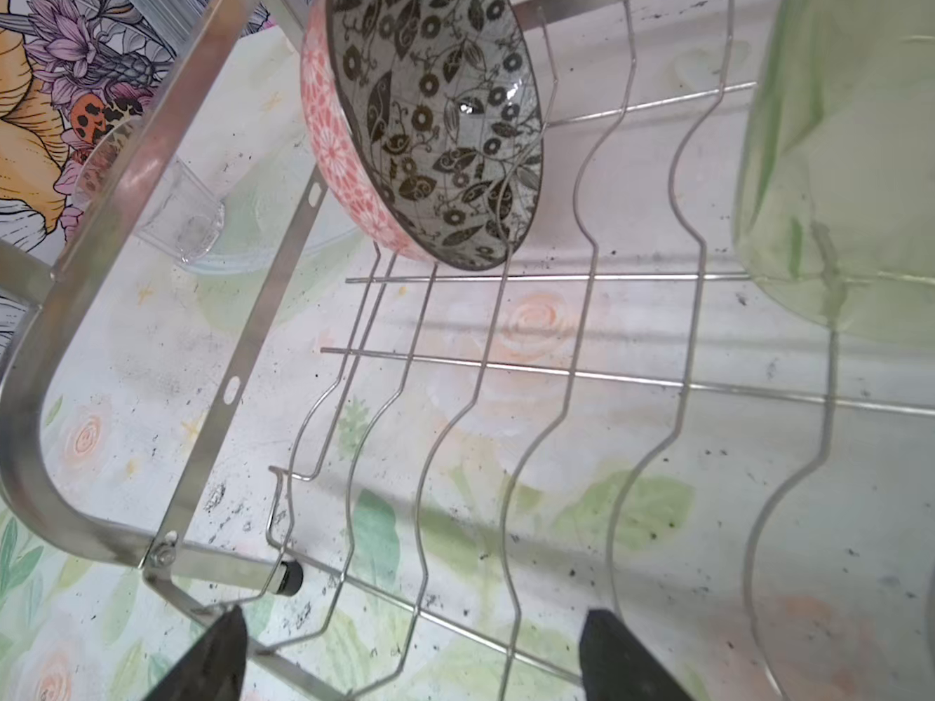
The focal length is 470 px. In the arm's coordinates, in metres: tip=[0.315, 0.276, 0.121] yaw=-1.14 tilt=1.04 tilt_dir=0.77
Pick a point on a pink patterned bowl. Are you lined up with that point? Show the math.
Pink patterned bowl: pixel (326, 122)
Where the gripper would land if it went straight down: (551, 633)
Gap right in the image ~ -0.016 m
Gap up in the image ~ 0.131 m
Image right, in the arm's axes = (cos(yaw), sin(yaw)) = (cos(-1.14), sin(-1.14)) = (0.418, -0.909)
Image up, in the arm's axes = (-sin(yaw), cos(yaw)) = (0.909, 0.418)
Move = gap right * image right + gap up * image up = -0.016 * (0.418, -0.909) + 0.131 * (0.909, 0.418) = (0.112, 0.069) m
Target = tip + move = (0.315, 0.276) + (0.112, 0.069) = (0.427, 0.345) m
Distance to move = sqrt(0.112**2 + 0.069**2) = 0.132 m
Lined up (within 0.02 m)? 0.132 >= 0.02, so no
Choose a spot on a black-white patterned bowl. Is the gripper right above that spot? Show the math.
Black-white patterned bowl: pixel (434, 75)
Where the gripper would land if it went straight down: (551, 633)
Gap right in the image ~ -0.002 m
Gap up in the image ~ 0.210 m
Image right, in the arm's axes = (cos(yaw), sin(yaw)) = (cos(-1.14), sin(-1.14)) = (0.418, -0.909)
Image up, in the arm's axes = (-sin(yaw), cos(yaw)) = (0.909, 0.418)
Move = gap right * image right + gap up * image up = -0.002 * (0.418, -0.909) + 0.210 * (0.909, 0.418) = (0.190, 0.090) m
Target = tip + move = (0.315, 0.276) + (0.190, 0.090) = (0.505, 0.366) m
Distance to move = sqrt(0.190**2 + 0.090**2) = 0.210 m
Lined up (within 0.02 m)? 0.210 >= 0.02, so no
